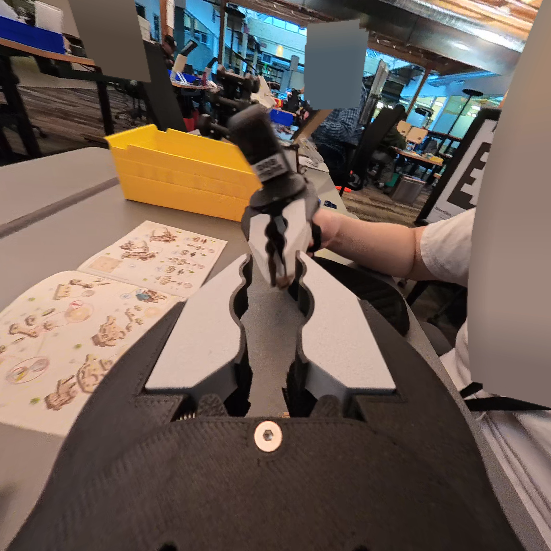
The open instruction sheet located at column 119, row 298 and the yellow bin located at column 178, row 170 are 26.2 centimeters apart.
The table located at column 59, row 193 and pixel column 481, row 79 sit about 756.0 centimeters from each other.
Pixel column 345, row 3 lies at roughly 431.5 centimeters from the camera.
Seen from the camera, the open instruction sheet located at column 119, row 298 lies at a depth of 24.0 centimeters.
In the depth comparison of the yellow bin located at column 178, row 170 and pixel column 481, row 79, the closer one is the yellow bin located at column 178, row 170.
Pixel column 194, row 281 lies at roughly 30.6 centimeters from the camera.
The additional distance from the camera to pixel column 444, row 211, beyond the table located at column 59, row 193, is 28.2 centimeters.
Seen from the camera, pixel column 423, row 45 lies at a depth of 441.8 centimeters.
